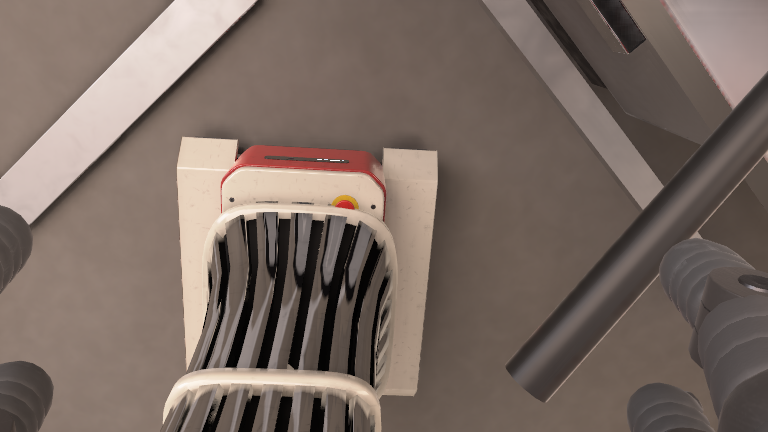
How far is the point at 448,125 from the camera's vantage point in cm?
121.5

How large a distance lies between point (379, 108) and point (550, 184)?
0.396 m

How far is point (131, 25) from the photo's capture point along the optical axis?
1.128 meters

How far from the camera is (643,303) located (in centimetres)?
137.0

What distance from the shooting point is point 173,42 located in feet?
3.682

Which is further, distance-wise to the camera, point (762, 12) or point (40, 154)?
point (40, 154)

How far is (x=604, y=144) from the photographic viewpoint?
38.87 inches

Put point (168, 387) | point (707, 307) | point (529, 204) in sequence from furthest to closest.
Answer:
point (168, 387), point (529, 204), point (707, 307)

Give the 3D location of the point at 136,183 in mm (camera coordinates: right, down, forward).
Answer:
(-509, -67, 1231)

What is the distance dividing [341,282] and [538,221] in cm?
55.4

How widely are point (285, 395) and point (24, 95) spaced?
0.864m

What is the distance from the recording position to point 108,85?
1.144 m

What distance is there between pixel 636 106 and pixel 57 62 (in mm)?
1039

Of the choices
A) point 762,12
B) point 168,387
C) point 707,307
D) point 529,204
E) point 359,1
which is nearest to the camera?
point 707,307

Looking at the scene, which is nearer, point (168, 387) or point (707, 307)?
point (707, 307)

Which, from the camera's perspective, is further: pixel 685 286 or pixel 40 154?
pixel 40 154

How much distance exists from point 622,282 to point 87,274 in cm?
129.6

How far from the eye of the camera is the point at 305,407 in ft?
2.189

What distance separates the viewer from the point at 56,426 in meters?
1.421

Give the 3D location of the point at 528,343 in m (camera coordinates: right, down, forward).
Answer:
(0.059, 0.052, 0.245)

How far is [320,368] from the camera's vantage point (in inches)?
30.53

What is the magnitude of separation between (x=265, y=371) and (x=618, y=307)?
1.825 ft

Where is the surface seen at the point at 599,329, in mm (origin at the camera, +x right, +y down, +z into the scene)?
(84, 44, 234)
